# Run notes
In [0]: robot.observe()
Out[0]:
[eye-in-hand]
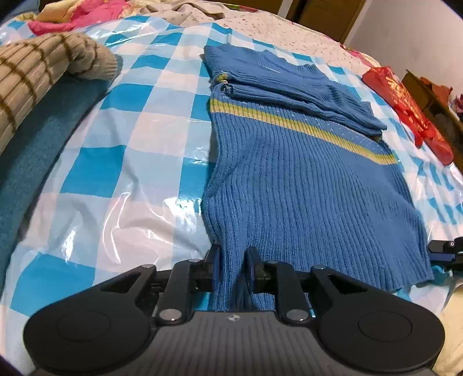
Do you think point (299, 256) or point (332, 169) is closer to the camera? point (299, 256)
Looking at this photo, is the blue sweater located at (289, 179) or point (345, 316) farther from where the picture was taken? blue sweater located at (289, 179)
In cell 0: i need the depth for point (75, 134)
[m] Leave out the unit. 0.178
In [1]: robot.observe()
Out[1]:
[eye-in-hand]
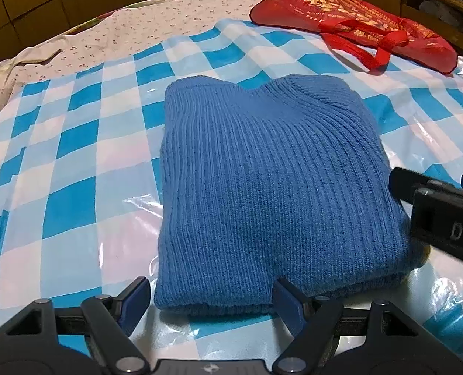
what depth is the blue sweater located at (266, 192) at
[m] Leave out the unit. 0.160
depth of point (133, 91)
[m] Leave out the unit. 0.353
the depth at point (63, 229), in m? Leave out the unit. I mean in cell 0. 0.129
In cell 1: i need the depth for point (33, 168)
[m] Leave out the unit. 0.263
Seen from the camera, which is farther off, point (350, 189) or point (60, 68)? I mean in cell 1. point (60, 68)
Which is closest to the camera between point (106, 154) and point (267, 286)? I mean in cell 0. point (267, 286)
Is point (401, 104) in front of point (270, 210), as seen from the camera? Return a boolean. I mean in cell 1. false
